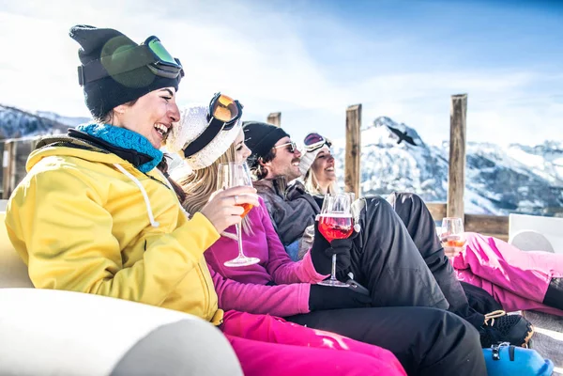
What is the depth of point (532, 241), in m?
4.344
